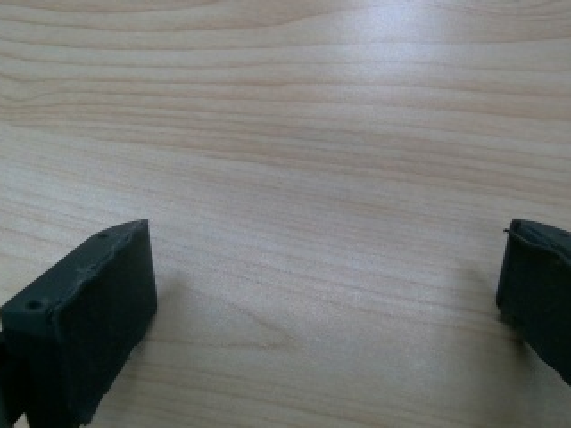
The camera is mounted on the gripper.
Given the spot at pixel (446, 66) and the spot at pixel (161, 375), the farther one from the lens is the spot at pixel (446, 66).
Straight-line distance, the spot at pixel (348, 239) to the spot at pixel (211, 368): 4.8 cm.
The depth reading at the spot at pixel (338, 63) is 13.9 cm.
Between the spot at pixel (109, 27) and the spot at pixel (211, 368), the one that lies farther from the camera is the spot at pixel (109, 27).
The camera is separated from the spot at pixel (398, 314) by 9.8 cm.
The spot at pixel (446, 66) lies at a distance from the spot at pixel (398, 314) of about 9.3 cm.
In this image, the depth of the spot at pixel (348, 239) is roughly 10.8 cm.
